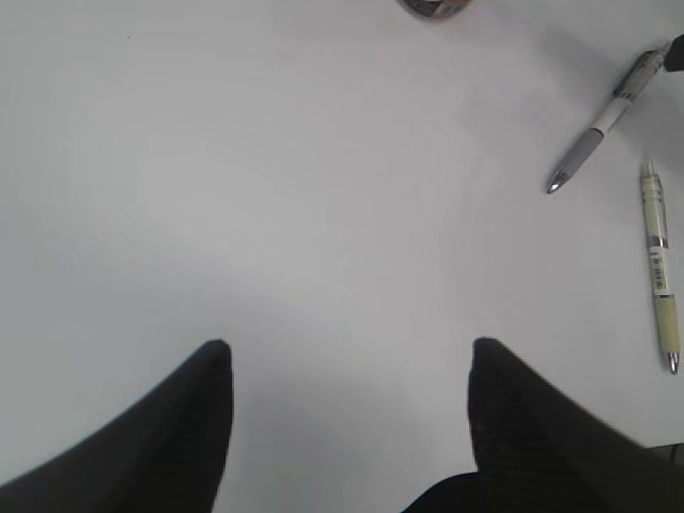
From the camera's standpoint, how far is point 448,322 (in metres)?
0.32

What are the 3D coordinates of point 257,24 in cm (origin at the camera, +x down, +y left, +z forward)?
(-12.5, 5.0, 30.8)

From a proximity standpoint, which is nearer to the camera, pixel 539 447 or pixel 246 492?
pixel 539 447

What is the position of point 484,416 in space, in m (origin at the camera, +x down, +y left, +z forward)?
(0.036, -0.029, 0.109)

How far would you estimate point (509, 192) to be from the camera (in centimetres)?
33.8

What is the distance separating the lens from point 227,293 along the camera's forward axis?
29.5 cm

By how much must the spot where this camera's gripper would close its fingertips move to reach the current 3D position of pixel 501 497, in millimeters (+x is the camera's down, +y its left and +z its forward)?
(18, -28, -19)

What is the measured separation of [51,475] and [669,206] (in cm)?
39.8

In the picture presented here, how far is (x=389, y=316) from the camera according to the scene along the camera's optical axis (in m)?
0.32

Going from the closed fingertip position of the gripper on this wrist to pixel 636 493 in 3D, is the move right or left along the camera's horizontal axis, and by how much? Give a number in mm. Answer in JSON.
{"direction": "right", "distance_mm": 34}

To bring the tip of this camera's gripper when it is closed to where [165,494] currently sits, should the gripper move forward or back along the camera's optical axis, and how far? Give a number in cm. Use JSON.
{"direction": "back", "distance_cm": 4.1}

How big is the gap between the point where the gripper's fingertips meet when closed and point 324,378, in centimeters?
19.0

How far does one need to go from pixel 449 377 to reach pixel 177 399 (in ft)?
0.84

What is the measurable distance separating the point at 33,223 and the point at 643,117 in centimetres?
38.5

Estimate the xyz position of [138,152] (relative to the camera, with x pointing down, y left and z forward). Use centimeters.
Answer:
(-4.8, 11.1, 28.9)

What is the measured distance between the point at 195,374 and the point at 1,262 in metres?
0.23

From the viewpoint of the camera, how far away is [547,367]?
0.34 meters

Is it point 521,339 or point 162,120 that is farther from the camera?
point 521,339

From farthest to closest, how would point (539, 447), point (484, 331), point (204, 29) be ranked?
point (484, 331), point (204, 29), point (539, 447)

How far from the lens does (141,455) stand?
74 mm

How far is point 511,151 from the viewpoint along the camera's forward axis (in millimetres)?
341

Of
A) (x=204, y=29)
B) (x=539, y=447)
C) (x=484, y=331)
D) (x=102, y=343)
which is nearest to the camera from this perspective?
(x=539, y=447)

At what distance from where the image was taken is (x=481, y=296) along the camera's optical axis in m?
0.33

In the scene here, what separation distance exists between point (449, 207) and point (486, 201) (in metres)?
0.03

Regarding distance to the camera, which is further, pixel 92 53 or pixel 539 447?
pixel 92 53

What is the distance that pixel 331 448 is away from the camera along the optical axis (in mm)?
302

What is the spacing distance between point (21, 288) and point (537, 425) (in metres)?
0.27
